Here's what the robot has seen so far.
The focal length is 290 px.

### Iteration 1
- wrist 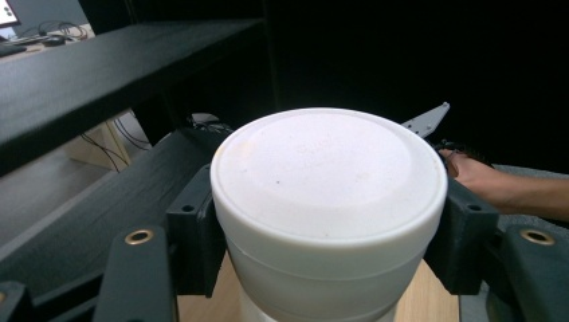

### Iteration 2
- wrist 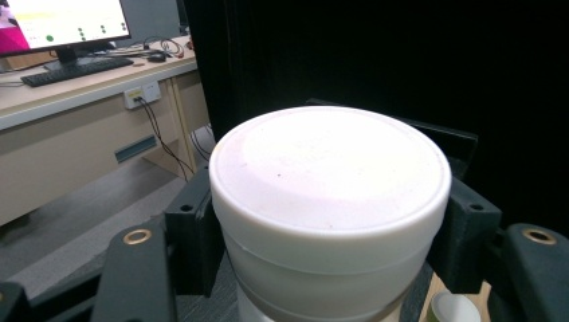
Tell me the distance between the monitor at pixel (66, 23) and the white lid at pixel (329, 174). about 166.8 cm
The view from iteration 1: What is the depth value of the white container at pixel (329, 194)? about 6.4 cm
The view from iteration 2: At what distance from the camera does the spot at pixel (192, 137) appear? about 169.5 cm
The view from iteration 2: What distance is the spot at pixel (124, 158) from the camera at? about 131.5 cm
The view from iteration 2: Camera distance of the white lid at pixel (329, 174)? about 7.0 cm
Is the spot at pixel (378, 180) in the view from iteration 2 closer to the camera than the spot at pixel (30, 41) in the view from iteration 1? yep
